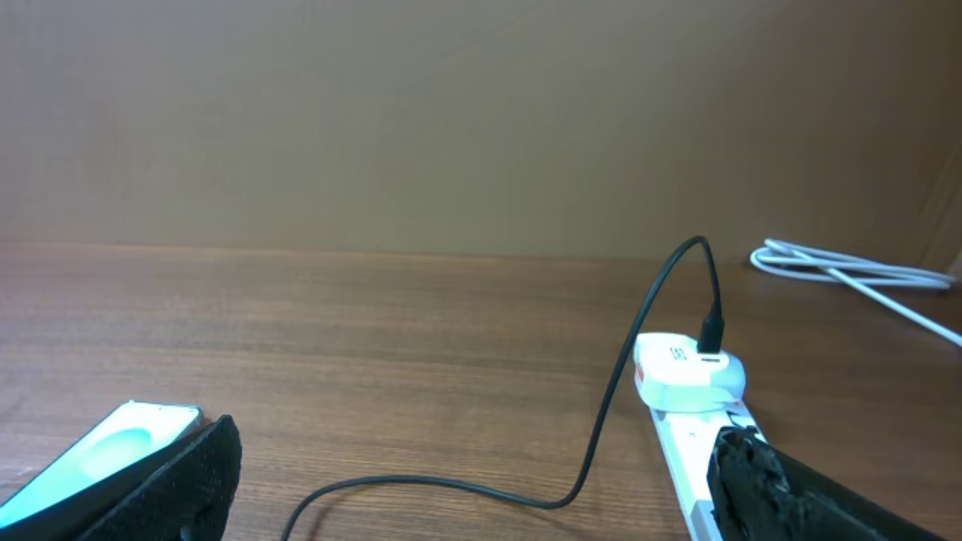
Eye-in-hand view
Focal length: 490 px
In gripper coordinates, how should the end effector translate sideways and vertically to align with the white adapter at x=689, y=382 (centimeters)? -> Move the gripper 14 cm to the right and 14 cm down.
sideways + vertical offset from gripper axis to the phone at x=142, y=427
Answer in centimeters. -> Aligning the claw with the phone at x=142, y=427 in the end effector's frame takes 24 cm to the left and 18 cm down.
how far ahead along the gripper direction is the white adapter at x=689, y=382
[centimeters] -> The white adapter at x=689, y=382: 20 cm.
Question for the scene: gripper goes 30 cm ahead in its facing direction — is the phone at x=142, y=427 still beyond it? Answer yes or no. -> no
